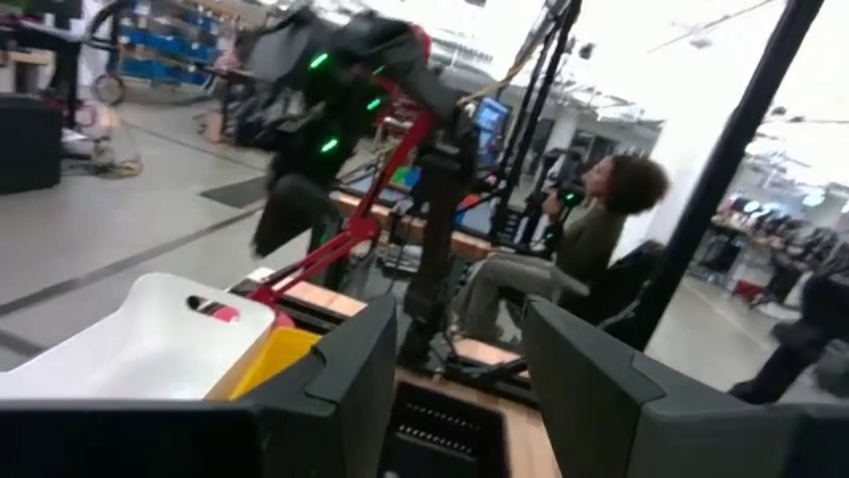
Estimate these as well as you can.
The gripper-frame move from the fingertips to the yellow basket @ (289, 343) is 15.1cm to the left, 18.9cm down and 27.7cm forward.
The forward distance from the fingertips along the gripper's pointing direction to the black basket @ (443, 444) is 23.9cm.
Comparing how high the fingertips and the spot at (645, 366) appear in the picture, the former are higher.
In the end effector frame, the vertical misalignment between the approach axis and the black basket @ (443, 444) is 28.2cm down.
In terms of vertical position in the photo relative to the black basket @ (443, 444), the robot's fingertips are further up.
